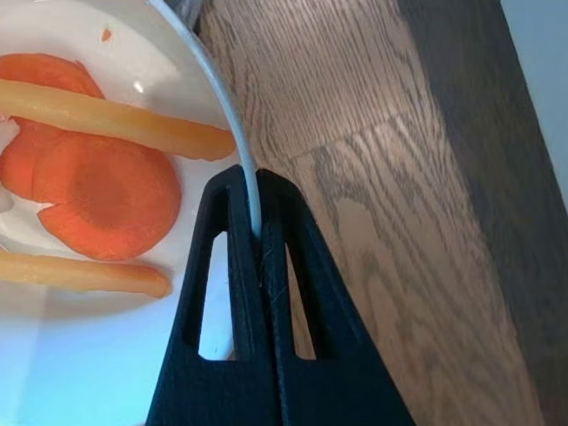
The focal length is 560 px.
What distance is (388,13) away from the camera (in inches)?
21.89

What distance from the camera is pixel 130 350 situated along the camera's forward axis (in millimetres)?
150

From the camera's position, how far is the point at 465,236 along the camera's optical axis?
613mm

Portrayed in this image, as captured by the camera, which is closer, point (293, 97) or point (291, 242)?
point (291, 242)

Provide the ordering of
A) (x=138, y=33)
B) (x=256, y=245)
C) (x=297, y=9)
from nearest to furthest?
(x=256, y=245)
(x=138, y=33)
(x=297, y=9)

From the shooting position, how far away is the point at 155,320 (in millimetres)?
157

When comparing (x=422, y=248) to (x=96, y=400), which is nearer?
(x=96, y=400)

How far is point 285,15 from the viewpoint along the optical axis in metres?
0.550

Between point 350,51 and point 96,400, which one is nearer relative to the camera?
point 96,400

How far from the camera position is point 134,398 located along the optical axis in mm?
137

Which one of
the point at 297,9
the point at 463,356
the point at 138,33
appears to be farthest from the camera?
the point at 463,356

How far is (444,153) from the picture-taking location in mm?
591

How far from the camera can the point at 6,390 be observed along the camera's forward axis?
139 mm

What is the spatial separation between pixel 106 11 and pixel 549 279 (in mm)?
603

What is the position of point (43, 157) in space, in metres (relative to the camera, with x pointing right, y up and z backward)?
(-0.063, 0.014, -0.140)

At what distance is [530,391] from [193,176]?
2.058 feet

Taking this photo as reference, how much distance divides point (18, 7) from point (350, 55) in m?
0.465

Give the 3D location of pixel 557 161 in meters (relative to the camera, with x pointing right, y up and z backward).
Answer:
(0.213, 0.041, -0.470)

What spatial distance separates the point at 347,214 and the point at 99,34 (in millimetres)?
483

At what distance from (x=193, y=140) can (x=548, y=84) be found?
0.377 metres

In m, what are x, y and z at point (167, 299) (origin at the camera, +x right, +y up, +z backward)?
(-0.034, -0.026, -0.162)

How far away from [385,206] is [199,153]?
0.484 metres

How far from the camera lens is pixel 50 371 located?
5.72 inches
